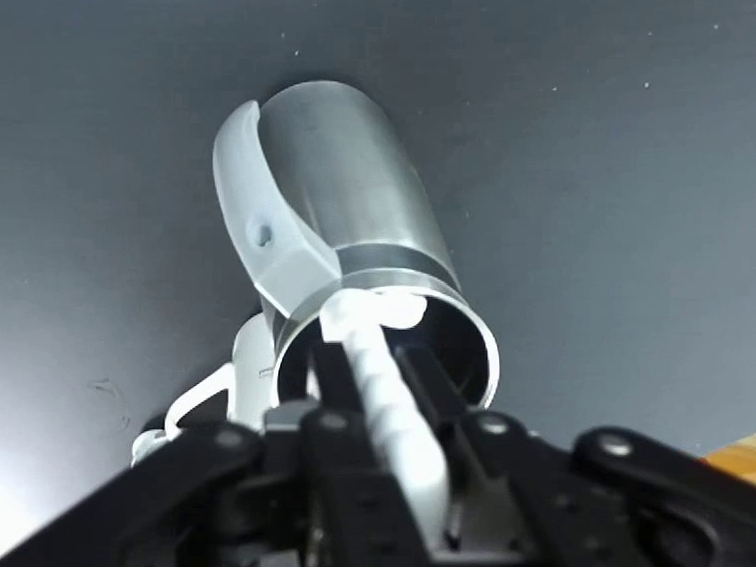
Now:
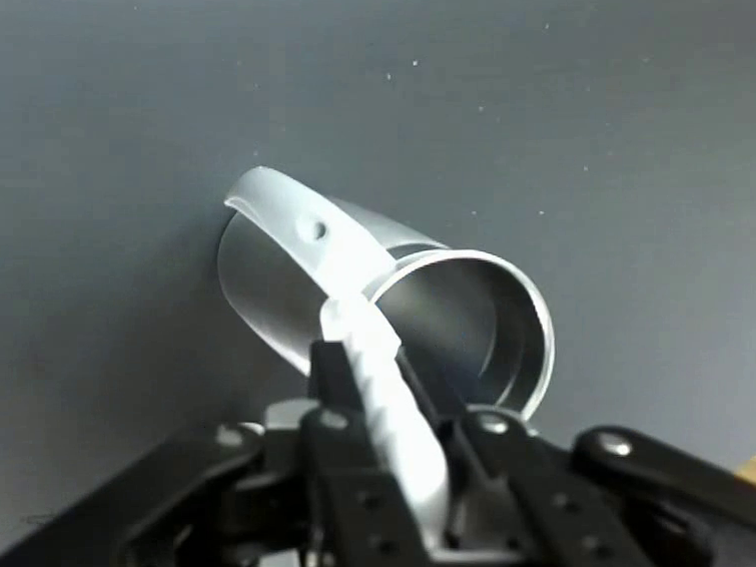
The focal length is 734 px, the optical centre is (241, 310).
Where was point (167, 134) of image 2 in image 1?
[180, 20]
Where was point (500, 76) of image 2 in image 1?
out of view
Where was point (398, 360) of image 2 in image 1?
moved
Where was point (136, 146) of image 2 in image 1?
[148, 35]
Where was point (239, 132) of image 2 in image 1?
[261, 12]
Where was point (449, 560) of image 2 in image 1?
on the gripper
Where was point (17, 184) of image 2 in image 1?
[32, 82]
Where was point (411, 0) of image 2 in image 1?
out of view
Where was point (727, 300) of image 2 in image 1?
out of view
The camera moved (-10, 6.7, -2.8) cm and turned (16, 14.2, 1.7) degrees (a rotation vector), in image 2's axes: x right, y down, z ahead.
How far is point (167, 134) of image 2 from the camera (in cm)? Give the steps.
In image 1: (180, 20)
Lens distortion: small
Corrected for the turn = (180, 20) rotated by (-16, -14.2, -1.7) degrees = (-7, 235)
Shift in x = -7 − 167 = -174 px
Pixels from centre = -7 − 241 = -248 px
Depth = (focal length × move right − pixels from centre × move ahead) / shift = (734 × (-10) − (-248) × (-2.8)) / (-174) = (-7340 − 694.4) / (-174) = -8034.4 / (-174) = 46.2 cm
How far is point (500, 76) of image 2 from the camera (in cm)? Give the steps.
In image 1: out of view, so can't triangulate
Depth ≈ 51.1 cm
